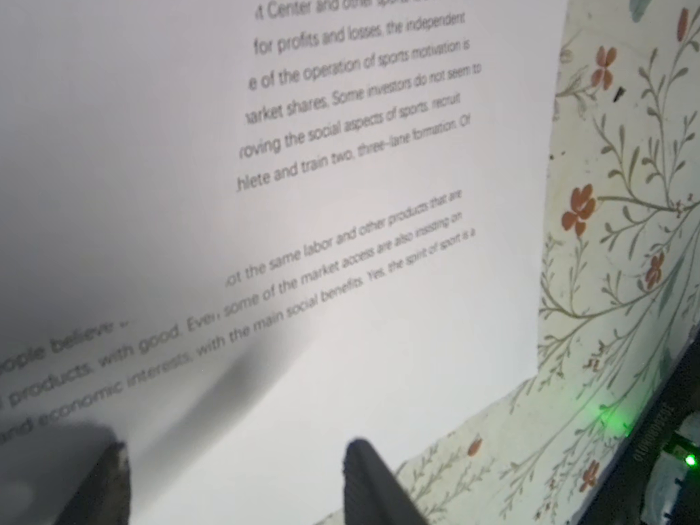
Need the closer of the point at column 188, row 85 and the point at column 253, row 356 to the camera.
point at column 188, row 85
what is distance between the point at column 281, row 417 and the point at column 669, row 109
Use centimeters. Round it. Leave out the unit.
19
Estimate how far from the lens the point at column 575, row 278 is. Use centimeters. Round it. Leave out the unit.
20
How far into the scene is the point at column 87, row 336, counting from the camera? Use centimeters. Round it. Leave out the unit.
8
Quick sanity check: the point at column 45, row 178 more than 20 cm out from the camera? True or false?
False
How far does the camera sit from the point at column 281, row 417? Use centimeters. Round it. Leave out the unit.
12
What is the depth value of the point at column 669, row 109? Use centimeters. Round it. Leave out the unit.
21
Work out how far the point at column 575, row 278 is from the point at column 45, row 178. Use centimeters. Round it. Leave out the unit.
19
